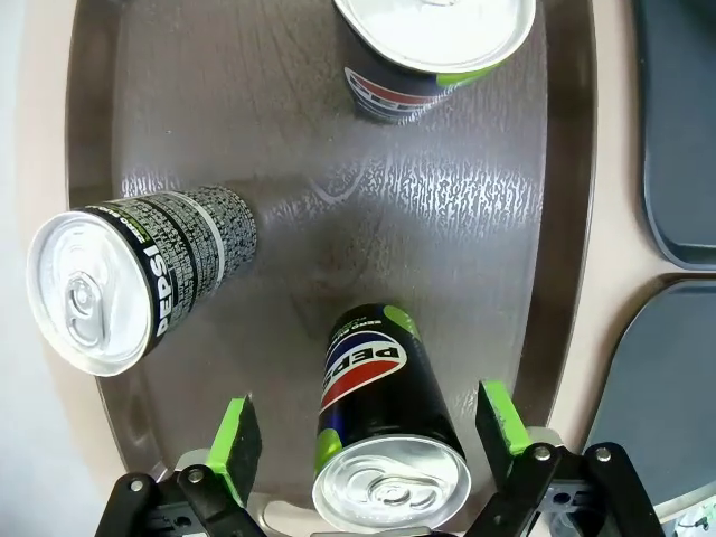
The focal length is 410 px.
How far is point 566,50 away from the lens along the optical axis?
0.585 feet

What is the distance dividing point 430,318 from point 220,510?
165 mm

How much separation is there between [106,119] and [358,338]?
0.192 meters

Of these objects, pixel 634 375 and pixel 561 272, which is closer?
pixel 561 272

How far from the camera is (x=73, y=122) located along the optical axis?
17.8cm

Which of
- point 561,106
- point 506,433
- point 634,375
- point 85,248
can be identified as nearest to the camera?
point 85,248

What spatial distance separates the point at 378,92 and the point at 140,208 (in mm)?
85

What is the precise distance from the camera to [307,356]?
23.7cm

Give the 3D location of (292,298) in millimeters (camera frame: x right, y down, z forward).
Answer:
(-37, 14, 226)

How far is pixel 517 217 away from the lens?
212mm

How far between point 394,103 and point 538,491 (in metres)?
0.130

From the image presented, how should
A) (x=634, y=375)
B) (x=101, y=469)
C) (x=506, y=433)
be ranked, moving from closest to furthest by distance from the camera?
(x=506, y=433) → (x=634, y=375) → (x=101, y=469)

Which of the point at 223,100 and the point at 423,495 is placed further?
the point at 223,100

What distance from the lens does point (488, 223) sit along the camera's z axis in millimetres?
213

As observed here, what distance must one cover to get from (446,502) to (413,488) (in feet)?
0.057

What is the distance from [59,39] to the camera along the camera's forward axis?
182mm

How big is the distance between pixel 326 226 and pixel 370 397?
4.23 inches

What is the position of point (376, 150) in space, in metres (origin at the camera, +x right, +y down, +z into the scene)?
(0.010, -0.064, 0.203)

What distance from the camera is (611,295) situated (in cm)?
22.5

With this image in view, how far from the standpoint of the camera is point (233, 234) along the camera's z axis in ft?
0.571

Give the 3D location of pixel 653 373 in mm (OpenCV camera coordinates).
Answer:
(223, 75, 241)

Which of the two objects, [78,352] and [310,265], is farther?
[310,265]

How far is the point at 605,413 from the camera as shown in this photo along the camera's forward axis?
9.82 inches
